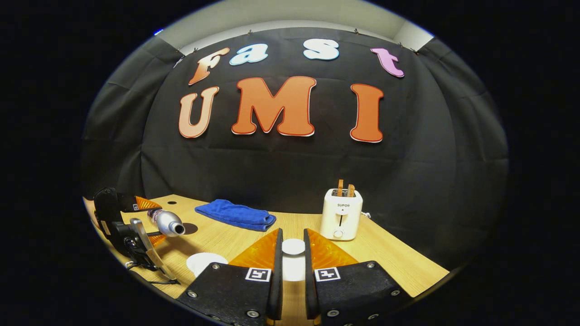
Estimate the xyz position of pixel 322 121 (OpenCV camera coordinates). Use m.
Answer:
(0.124, -0.200, 0.540)

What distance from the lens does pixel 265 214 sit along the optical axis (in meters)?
0.54

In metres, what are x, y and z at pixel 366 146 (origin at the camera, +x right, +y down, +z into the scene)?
(0.300, -0.088, 0.523)

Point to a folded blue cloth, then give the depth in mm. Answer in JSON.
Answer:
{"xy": [236, 213], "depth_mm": 522}

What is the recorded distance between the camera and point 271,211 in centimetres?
62.4

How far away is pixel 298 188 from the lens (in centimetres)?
59.4

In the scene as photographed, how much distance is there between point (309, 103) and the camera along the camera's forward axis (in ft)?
1.77

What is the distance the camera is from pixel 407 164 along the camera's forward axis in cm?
48.5

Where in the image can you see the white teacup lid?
[292, 247]

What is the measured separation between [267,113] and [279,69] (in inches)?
10.45

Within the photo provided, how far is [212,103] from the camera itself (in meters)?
0.57

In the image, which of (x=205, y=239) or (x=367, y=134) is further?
(x=367, y=134)

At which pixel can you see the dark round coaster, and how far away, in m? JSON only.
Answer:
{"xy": [192, 228], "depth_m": 0.375}

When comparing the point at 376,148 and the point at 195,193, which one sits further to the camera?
the point at 195,193

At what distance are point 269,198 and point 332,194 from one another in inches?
10.82

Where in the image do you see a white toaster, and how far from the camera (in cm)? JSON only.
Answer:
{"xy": [340, 213], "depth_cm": 35.6}

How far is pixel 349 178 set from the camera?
21.86 inches

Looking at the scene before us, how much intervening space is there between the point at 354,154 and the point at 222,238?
1.907ft

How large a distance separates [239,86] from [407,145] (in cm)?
82.1

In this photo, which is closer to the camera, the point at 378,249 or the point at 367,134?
the point at 378,249

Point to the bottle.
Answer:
[165, 222]

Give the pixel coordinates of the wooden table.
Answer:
[389, 263]

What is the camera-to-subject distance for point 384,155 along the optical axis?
0.51 m
